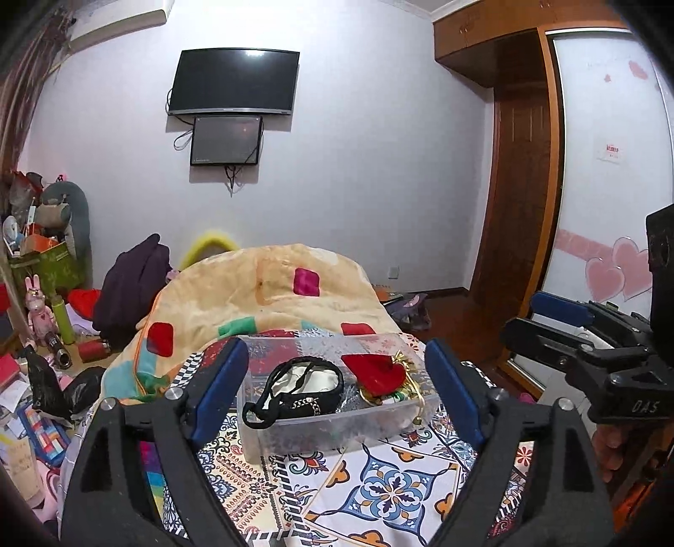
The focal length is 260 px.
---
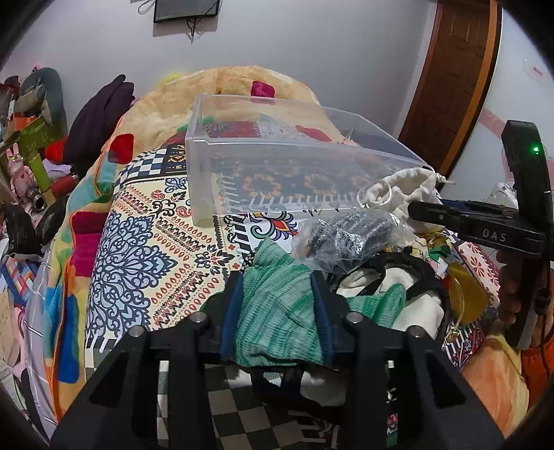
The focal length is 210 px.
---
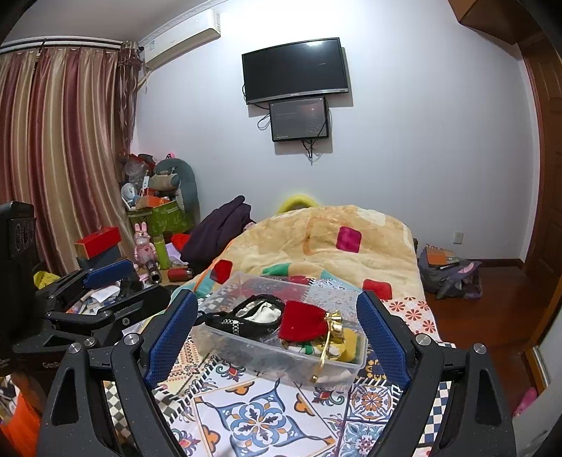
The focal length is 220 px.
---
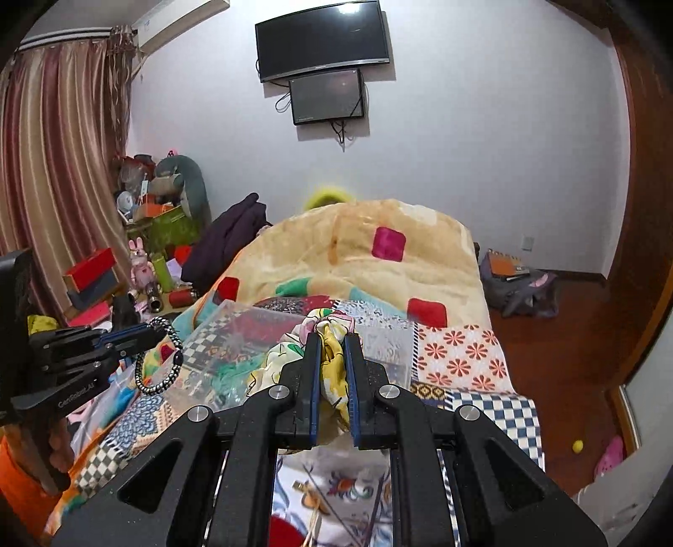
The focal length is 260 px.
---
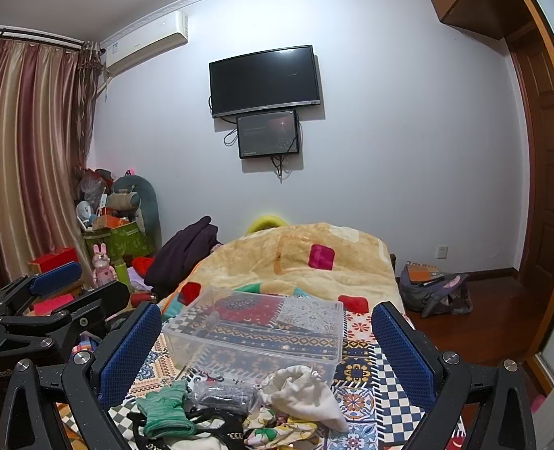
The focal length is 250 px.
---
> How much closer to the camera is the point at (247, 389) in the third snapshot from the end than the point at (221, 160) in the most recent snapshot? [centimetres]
144.1 cm
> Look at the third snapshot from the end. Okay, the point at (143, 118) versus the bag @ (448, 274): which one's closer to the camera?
The bag @ (448, 274)
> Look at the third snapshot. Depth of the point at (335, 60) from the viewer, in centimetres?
114.7 cm
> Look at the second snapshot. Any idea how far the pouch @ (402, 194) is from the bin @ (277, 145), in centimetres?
12.9 cm
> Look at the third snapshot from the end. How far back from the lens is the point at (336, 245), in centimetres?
76.2 cm
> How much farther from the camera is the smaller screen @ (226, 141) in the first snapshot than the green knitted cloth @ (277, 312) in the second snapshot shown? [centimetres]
109.5 cm
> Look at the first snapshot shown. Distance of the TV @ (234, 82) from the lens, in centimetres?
107.4 cm
